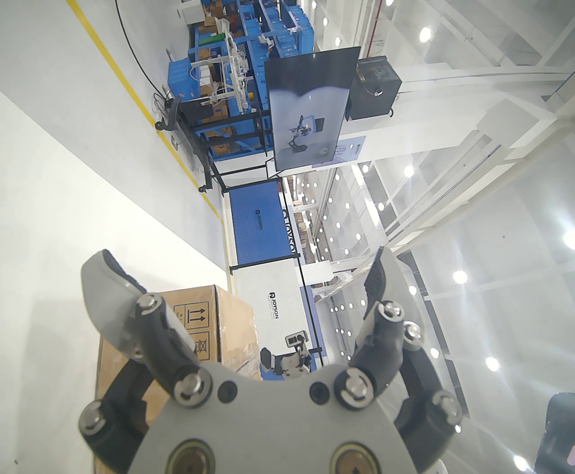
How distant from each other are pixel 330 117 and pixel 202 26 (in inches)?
124.38

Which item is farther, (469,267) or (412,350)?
(469,267)

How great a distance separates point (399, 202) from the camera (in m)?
5.121

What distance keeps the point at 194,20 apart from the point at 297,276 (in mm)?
4534

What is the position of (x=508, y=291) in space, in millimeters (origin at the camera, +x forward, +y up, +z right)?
(3637, -929, 4279)

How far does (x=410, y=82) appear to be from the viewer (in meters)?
3.112

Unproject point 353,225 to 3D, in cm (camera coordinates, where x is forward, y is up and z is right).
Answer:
(651.3, 47.5, 237.4)

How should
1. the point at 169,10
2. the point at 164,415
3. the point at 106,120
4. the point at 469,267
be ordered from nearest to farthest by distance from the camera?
the point at 164,415 < the point at 106,120 < the point at 169,10 < the point at 469,267

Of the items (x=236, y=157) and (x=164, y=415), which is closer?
(x=164, y=415)

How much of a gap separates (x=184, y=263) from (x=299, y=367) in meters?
0.412

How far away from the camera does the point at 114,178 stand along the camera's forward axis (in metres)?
1.216

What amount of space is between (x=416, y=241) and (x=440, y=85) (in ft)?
11.323

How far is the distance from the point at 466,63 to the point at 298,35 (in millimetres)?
2878

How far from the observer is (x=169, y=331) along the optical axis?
0.070 meters

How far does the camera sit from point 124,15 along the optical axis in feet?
5.000

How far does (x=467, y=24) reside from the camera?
3046 millimetres

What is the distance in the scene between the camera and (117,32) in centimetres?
142.4

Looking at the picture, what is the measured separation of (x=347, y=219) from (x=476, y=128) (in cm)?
361.6

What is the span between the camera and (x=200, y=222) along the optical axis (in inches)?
99.15

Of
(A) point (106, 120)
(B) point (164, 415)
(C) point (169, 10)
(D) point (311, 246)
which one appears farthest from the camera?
(D) point (311, 246)

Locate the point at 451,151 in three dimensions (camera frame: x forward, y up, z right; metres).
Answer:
(3.931, 1.697, 3.364)

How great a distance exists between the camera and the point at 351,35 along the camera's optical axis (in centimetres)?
435.4

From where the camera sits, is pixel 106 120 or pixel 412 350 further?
pixel 106 120
